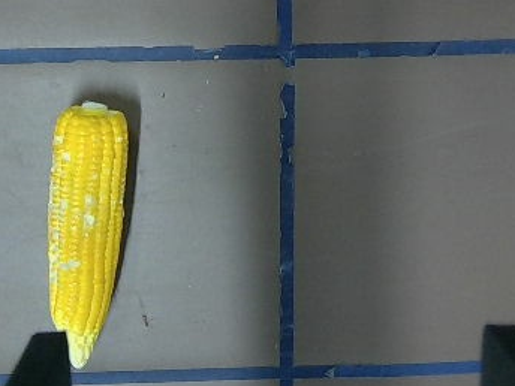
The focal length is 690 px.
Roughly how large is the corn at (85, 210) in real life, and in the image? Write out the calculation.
Real span ≈ 18.4 cm
Edges: (75, 367), (93, 104)
Span in pixels = √((93 - 75)² + (367 - 104)²) = 264 px
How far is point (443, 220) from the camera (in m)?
0.496
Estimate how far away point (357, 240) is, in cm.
49.7
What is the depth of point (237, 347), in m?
0.509
